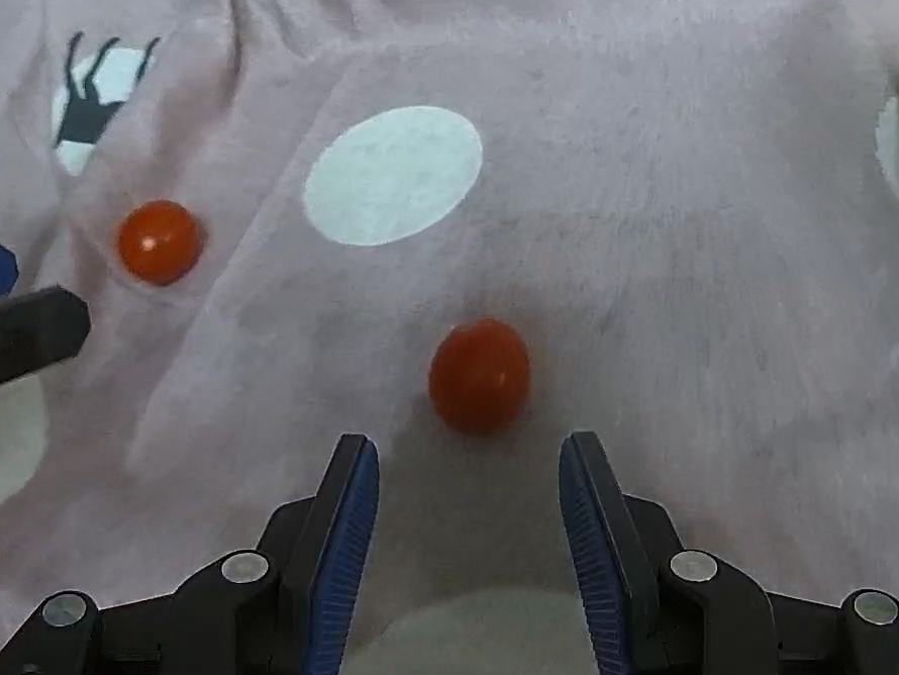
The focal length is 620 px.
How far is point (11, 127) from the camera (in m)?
0.260
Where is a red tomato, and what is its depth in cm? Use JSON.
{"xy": [479, 379], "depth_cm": 14.7}
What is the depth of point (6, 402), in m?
0.166
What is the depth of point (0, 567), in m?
0.128
